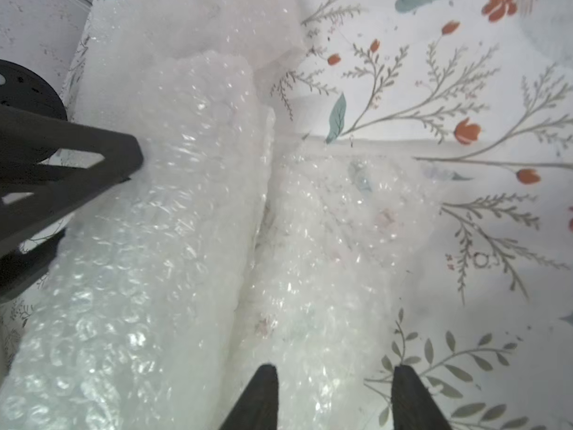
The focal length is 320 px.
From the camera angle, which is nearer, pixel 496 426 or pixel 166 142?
pixel 496 426

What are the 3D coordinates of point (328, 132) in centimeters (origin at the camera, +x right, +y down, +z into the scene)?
(2.6, -4.6, 18.4)

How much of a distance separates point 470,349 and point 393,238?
53mm

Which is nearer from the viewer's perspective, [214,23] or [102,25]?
[214,23]

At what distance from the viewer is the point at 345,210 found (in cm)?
16.4

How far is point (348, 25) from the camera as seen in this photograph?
0.633ft

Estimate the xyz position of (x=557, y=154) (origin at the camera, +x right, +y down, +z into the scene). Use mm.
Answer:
(106, -22, 107)

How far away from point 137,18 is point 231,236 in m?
0.375

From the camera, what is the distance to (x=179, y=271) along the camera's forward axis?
153 mm

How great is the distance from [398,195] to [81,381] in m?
0.150

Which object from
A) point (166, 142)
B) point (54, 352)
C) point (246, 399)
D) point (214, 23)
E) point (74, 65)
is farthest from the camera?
point (74, 65)

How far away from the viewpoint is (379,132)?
0.162m

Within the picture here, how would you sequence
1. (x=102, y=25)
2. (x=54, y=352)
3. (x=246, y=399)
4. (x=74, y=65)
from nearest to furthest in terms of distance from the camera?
(x=246, y=399) → (x=54, y=352) → (x=102, y=25) → (x=74, y=65)

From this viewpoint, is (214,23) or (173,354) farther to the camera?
(214,23)

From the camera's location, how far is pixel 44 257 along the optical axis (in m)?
0.173

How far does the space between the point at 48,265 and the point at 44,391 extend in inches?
2.32

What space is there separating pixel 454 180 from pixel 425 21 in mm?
88

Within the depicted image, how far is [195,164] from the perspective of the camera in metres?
0.165

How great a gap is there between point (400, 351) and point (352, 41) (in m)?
0.166

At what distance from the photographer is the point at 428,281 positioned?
129mm

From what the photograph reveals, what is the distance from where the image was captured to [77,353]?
0.141 m

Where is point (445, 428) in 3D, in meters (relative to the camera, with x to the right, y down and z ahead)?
(0.035, 0.044, 0.066)

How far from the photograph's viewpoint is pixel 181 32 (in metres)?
0.336
